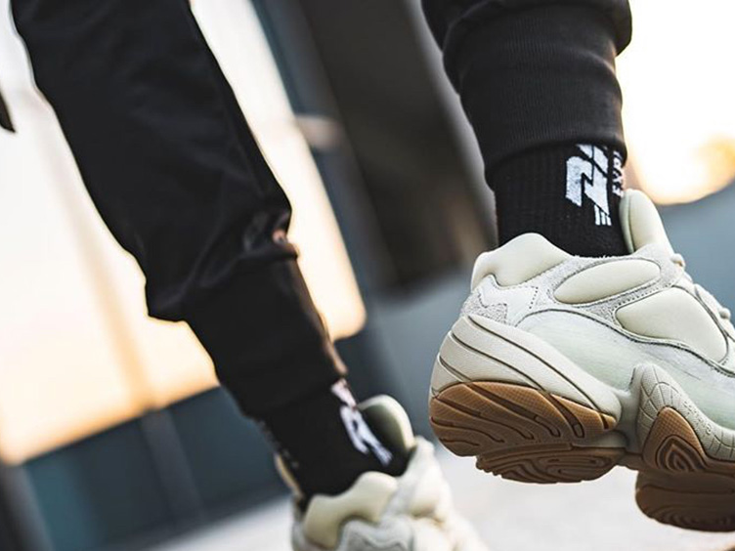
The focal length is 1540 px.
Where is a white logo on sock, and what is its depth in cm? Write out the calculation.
Position in the image: (359, 424)
Edge pixels: (334, 383), (384, 465)
Apparent size = √((384 - 334)² + (465 - 383)²) = 96 px
Real size ≈ 6.9 cm
Depth = focal length × real size / apparent size = 1540 × 6.9 / 96 = 110.7 cm
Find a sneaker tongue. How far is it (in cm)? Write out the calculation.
Position in the image: (389, 422)
Edge pixels: (367, 399), (412, 448)
Apparent size = √((412 - 367)² + (448 - 399)²) = 67 px
Real size ≈ 4.9 cm
Depth = focal length × real size / apparent size = 1540 × 4.9 / 67 = 112.6 cm
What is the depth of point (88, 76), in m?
1.006
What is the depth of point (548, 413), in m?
0.880
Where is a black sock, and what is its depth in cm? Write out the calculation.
Position in the image: (328, 442)
Edge pixels: (263, 416), (403, 470)
Apparent size = √((403 - 263)² + (470 - 416)²) = 150 px
Real size ≈ 10.5 cm
Depth = focal length × real size / apparent size = 1540 × 10.5 / 150 = 107.8 cm
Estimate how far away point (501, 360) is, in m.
0.886
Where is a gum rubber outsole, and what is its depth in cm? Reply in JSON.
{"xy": [661, 462], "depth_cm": 91.7}
